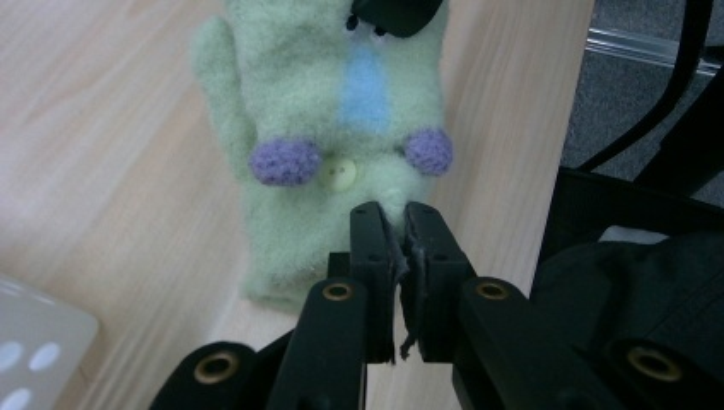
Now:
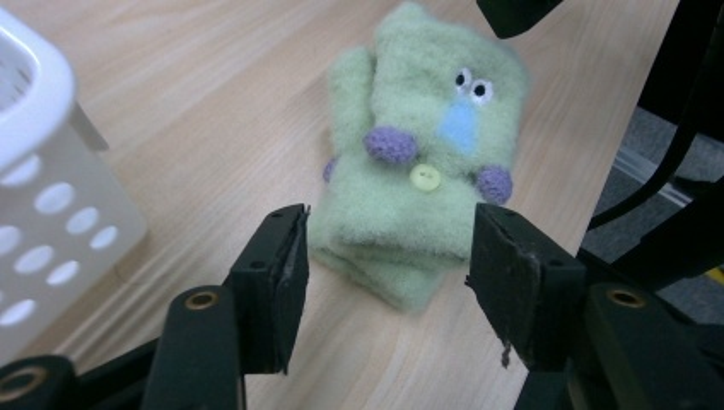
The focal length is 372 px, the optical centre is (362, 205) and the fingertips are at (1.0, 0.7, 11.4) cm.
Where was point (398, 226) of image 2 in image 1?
[329, 248]
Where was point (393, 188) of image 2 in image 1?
[307, 205]
